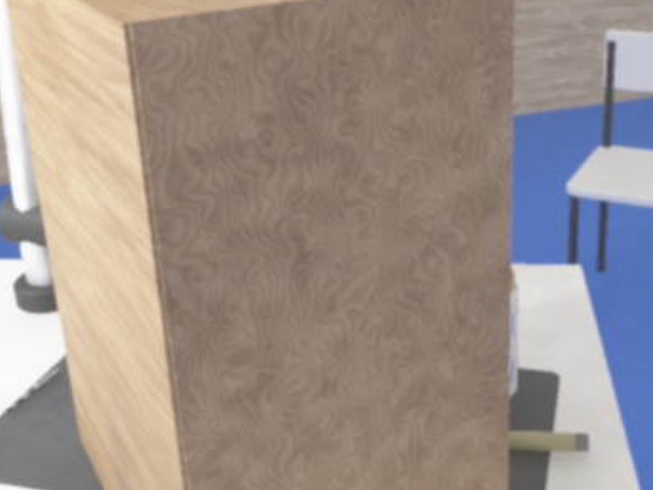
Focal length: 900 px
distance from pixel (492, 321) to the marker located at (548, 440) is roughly 28.7 cm
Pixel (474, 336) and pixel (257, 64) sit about 28.2 cm from each other.
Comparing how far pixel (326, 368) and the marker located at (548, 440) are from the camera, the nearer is pixel (326, 368).
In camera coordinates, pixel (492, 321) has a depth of 69.0 cm.
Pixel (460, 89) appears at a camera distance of 59.9 cm.
